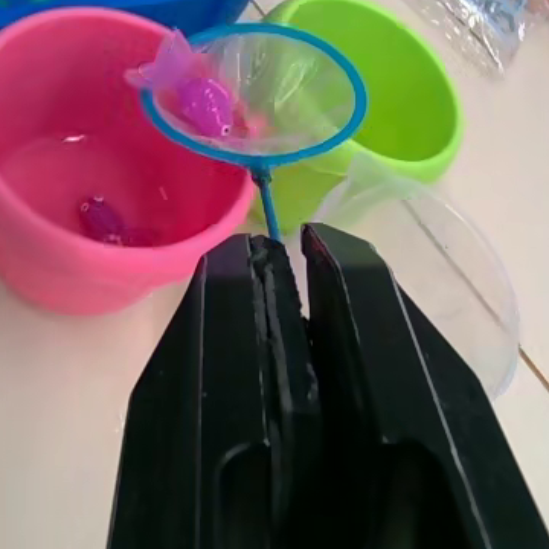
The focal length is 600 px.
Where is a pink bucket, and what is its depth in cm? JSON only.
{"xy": [48, 130], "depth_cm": 25.2}
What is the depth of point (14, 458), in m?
0.215
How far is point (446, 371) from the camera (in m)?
0.064
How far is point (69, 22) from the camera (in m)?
0.205
